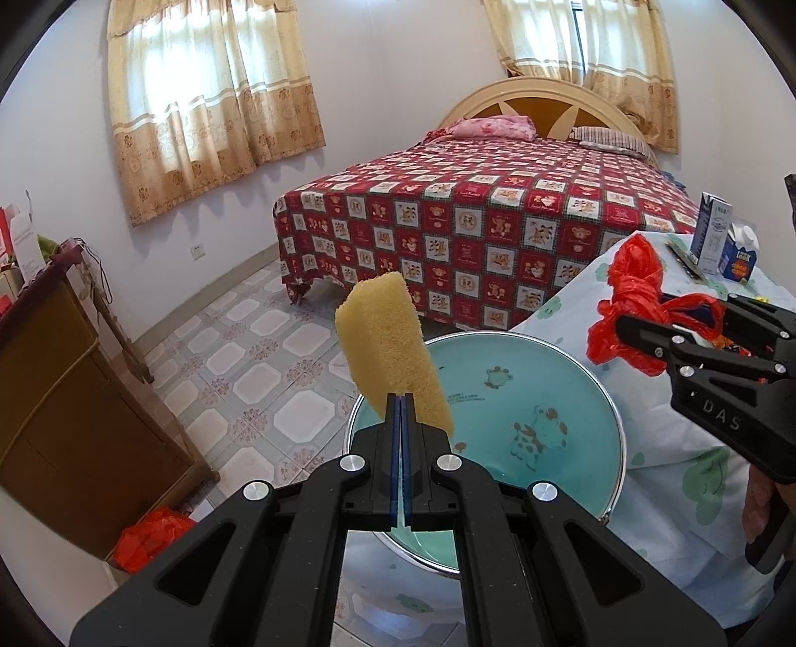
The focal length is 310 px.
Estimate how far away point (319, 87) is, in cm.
184.7
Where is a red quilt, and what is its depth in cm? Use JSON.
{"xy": [485, 225], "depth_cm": 74.0}
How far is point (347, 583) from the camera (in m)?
0.31
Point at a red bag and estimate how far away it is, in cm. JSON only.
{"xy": [637, 270], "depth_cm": 14.7}
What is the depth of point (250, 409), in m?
1.03
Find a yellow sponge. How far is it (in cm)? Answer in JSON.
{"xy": [377, 322], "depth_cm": 12.2}
